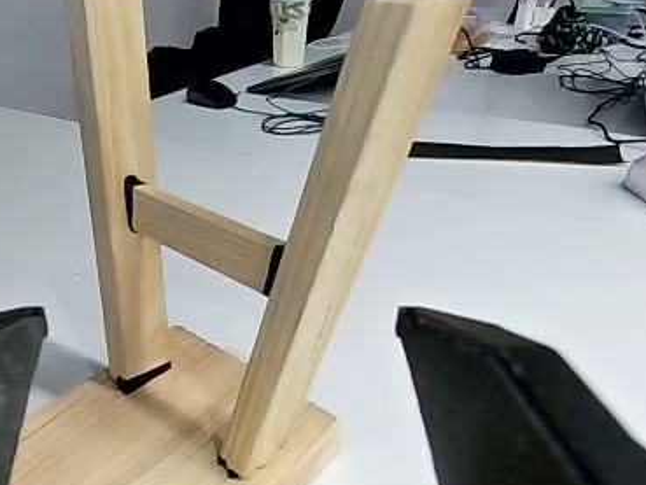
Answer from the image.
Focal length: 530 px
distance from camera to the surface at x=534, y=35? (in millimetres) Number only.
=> 1260
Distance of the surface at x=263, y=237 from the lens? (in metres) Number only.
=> 0.20
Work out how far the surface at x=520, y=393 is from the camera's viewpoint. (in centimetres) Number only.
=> 7
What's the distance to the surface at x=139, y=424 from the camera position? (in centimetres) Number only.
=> 25
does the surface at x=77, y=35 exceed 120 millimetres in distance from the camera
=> yep
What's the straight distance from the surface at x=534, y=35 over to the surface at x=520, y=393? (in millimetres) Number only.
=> 1342
